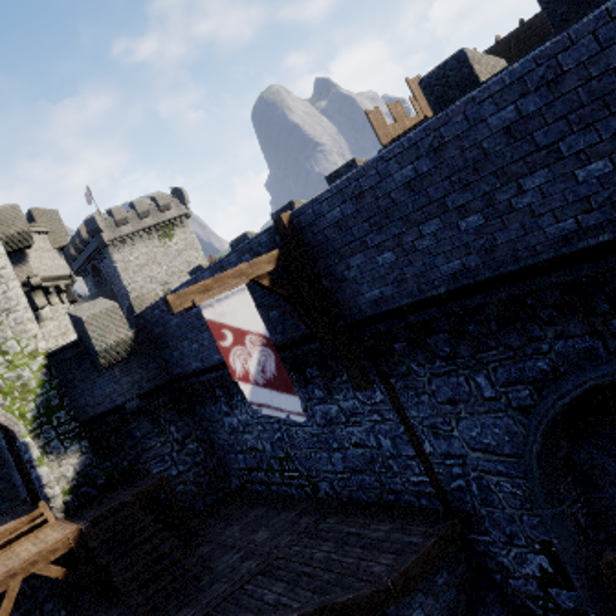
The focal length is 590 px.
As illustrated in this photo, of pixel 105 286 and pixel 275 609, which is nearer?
pixel 275 609

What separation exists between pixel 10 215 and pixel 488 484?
783 inches

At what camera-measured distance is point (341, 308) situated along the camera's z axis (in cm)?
1243

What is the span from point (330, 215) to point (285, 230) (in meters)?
1.22

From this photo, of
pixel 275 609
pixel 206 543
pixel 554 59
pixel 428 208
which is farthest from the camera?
pixel 206 543

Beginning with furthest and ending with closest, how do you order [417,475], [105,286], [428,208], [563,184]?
[105,286], [417,475], [428,208], [563,184]

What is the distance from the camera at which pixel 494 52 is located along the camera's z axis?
1398 inches

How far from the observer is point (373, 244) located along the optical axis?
36.6 ft

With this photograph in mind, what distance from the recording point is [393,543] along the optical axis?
501 inches

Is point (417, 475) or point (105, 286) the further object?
point (105, 286)

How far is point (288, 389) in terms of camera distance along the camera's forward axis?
11223 mm

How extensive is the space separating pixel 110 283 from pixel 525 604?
165ft

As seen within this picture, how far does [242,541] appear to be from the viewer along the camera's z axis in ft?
51.8

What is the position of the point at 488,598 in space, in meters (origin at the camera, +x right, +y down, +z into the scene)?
(3.40, 5.71, 12.87)

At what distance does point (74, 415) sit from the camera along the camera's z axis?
1897 centimetres

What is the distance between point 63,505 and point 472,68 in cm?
1660

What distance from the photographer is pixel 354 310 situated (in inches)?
479

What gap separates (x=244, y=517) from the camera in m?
17.6

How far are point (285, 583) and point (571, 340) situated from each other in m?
7.58

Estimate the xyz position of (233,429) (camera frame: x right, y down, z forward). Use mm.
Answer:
(-2505, 3868, 18914)

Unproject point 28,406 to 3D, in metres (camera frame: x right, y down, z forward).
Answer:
(-9.14, 3.21, 18.00)

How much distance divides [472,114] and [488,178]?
0.96 meters

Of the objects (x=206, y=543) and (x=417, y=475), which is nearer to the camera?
(x=417, y=475)
